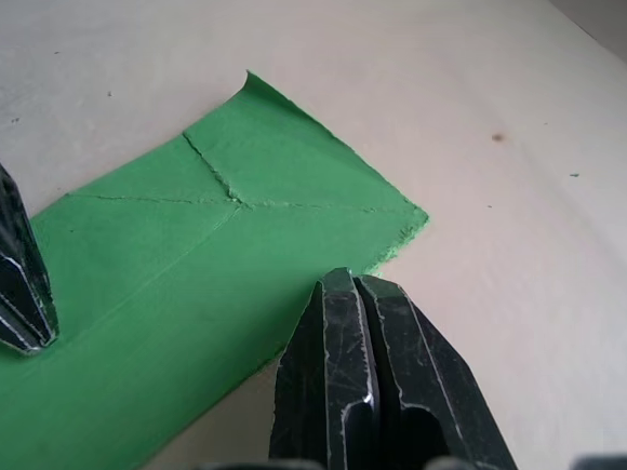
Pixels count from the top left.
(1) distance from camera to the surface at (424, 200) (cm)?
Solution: 11.6
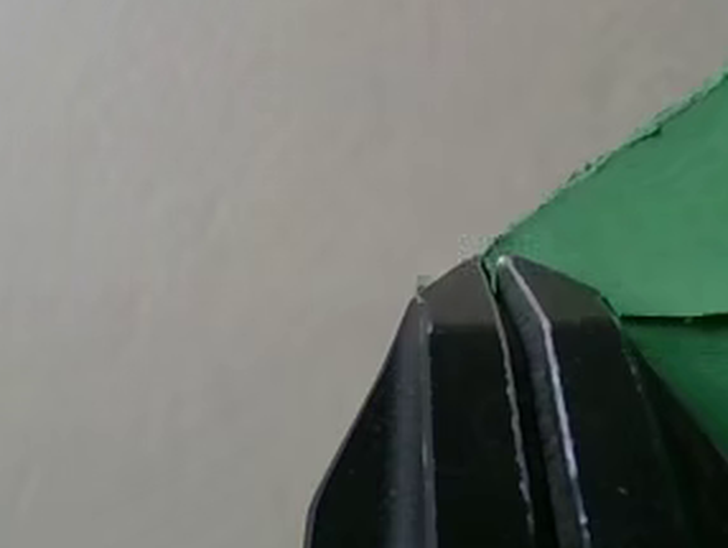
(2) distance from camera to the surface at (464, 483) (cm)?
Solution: 6.4
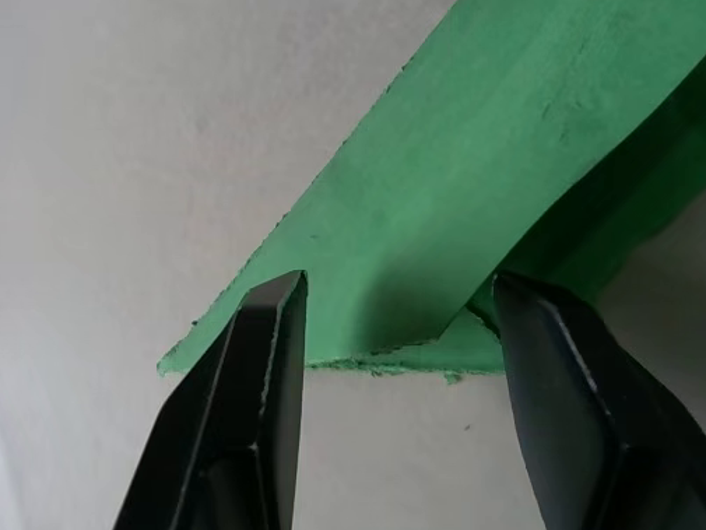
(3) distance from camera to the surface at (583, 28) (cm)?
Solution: 8.7
